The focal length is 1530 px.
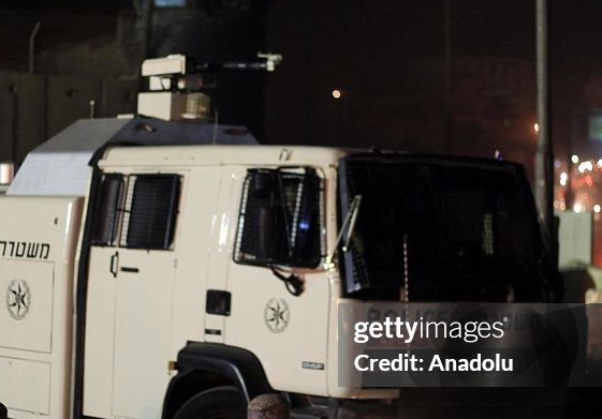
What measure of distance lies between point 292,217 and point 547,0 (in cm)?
910

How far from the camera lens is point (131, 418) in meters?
10.7

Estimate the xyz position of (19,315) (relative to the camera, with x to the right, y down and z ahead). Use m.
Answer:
(-2.08, 0.79, 11.29)

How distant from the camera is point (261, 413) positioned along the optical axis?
25.7ft

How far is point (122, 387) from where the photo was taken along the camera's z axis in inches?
423

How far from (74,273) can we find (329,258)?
2.30 meters

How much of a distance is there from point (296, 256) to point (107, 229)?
181 centimetres

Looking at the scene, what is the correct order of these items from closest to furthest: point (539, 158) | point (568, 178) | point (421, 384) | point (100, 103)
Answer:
1. point (421, 384)
2. point (539, 158)
3. point (568, 178)
4. point (100, 103)

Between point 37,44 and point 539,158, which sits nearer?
point 539,158

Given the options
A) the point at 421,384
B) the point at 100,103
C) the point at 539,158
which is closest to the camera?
the point at 421,384

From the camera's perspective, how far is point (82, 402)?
36.1ft

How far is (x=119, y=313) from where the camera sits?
10777 mm

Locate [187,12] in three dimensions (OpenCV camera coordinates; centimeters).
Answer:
(-373, -648, 5029)

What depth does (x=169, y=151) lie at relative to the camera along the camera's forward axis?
10768 mm

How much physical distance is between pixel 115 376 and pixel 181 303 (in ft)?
2.74

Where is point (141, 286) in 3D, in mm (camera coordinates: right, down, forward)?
(-1112, 538, 10637)

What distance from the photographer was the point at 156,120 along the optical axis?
38.5 feet

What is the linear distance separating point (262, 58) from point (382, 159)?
16.2 feet

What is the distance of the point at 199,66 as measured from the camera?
12.6 metres

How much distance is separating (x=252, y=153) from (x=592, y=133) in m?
49.3

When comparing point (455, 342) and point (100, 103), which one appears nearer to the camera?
point (455, 342)

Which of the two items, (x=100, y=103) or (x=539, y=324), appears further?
(x=100, y=103)

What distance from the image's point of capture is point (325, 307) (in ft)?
31.4
